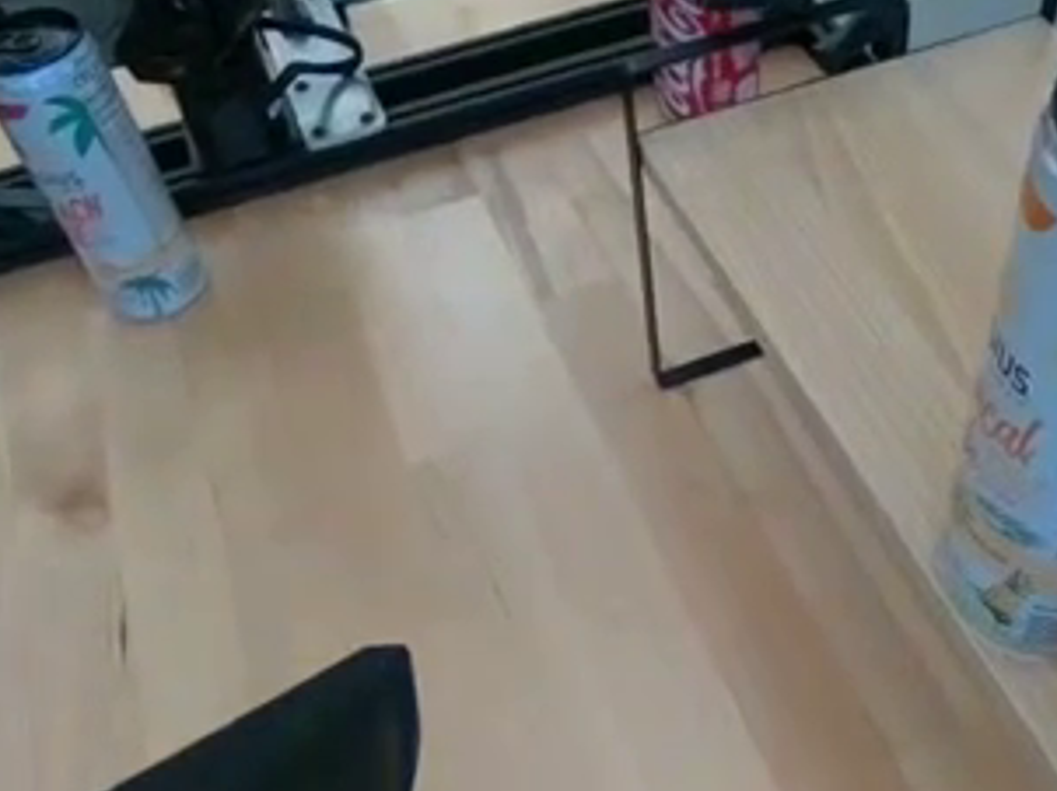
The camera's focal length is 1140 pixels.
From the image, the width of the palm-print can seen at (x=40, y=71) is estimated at 55 millimeters.
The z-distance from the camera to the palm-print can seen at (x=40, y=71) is 510 millimeters.
